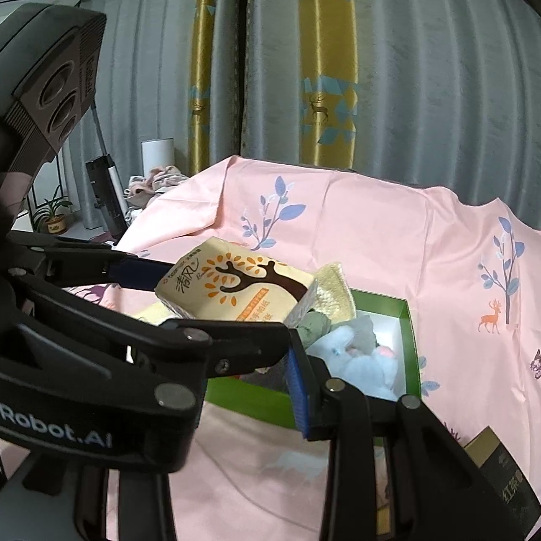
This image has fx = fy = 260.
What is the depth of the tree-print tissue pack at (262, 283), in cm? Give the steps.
Real size ~ 7.8 cm
Edge pixels: (166, 274), (316, 288)
Size in pixels = sqrt((316 - 166)**2 + (288 - 274)**2) = 151 px
Depth = focal length * real size / size in pixels = 260 * 7.8 / 151 = 13.4 cm
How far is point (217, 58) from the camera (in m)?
0.808
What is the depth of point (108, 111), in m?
1.266
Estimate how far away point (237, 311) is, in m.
0.113
